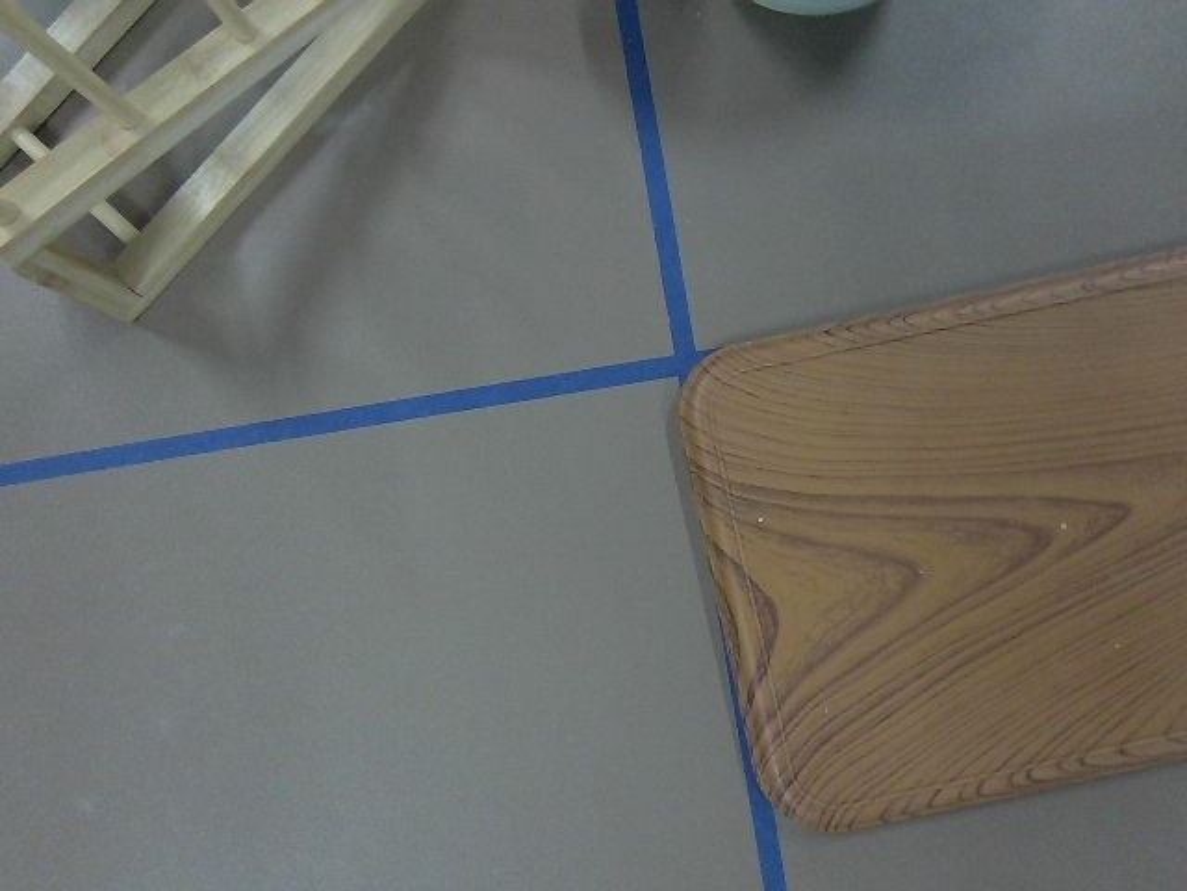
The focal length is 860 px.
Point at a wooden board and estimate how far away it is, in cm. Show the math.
Position in the image: (941, 490)
Edges: (927, 309), (1030, 790)
Span in pixels = sqrt((1030 - 927)**2 + (790 - 309)**2) = 492 px
True span ~ 21.0 cm
Distance = focal length * true span / span in pixels = 860 * 21.0 / 492 = 36.7 cm
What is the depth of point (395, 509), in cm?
39.4
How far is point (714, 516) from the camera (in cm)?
37.8
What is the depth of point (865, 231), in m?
0.40
